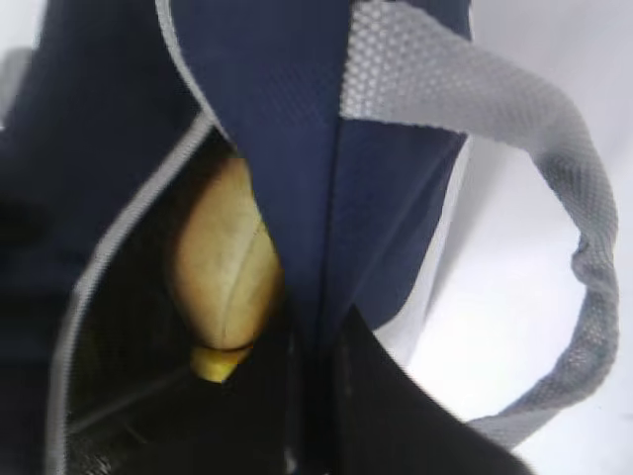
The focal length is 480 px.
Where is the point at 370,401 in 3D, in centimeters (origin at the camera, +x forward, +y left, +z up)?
(7.2, -0.8, -2.7)

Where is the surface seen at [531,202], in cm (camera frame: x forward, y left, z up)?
(29.8, -13.0, 1.0)

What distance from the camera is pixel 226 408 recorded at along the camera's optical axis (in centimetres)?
7.1

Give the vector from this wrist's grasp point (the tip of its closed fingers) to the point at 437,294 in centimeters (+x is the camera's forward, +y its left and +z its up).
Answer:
(19.9, -7.9, -2.4)

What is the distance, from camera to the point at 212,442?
0.062 meters

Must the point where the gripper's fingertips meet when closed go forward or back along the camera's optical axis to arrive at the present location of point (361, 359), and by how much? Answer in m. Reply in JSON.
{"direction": "back", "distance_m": 0.037}

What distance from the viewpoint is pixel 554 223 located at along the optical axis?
0.295m

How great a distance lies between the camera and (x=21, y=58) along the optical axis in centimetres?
42.0

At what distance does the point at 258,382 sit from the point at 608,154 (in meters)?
0.278

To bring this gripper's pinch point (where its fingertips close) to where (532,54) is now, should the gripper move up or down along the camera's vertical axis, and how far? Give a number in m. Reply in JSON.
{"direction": "up", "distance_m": 0.123}

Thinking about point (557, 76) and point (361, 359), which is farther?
point (557, 76)

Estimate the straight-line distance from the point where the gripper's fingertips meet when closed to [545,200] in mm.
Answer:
226

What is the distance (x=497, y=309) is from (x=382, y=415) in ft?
0.866

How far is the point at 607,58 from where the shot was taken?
28.0 centimetres

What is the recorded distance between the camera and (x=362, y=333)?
0.307 ft

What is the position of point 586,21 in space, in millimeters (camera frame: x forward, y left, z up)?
(283, -154, 114)

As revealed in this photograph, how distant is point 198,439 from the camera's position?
6.3cm

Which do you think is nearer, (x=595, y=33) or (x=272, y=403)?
(x=272, y=403)

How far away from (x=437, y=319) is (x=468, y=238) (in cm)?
5.7

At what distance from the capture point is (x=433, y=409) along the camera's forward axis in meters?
0.069

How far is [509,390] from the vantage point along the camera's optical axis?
1.018 ft

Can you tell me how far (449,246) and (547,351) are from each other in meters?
0.086

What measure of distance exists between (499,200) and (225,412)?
0.269m

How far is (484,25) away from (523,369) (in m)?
0.215
